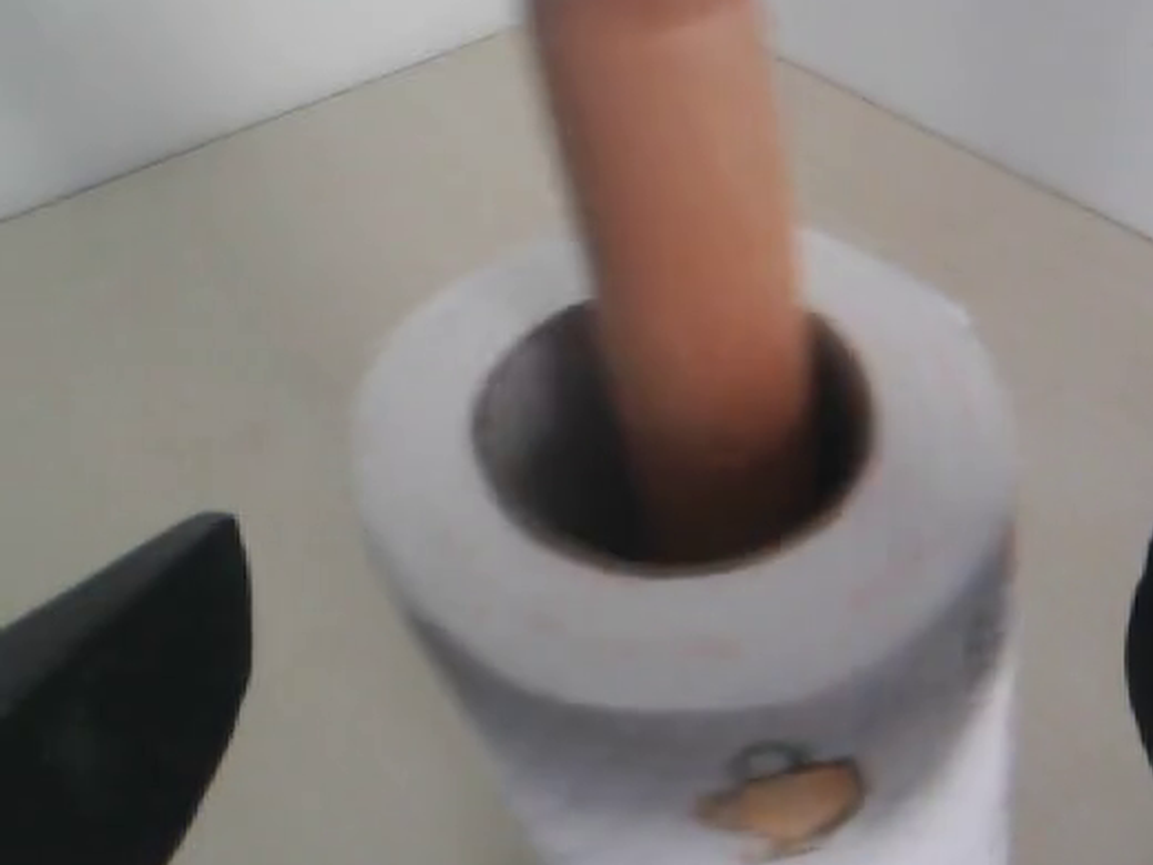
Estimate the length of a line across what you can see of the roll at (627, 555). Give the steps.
True size ≈ 6.2 cm
Edge pixels: (375, 555), (1009, 555)
Size in the image = 1009 - 375 = 634 px
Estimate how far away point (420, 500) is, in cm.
11.2
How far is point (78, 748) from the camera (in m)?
0.088
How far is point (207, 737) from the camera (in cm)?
11.0
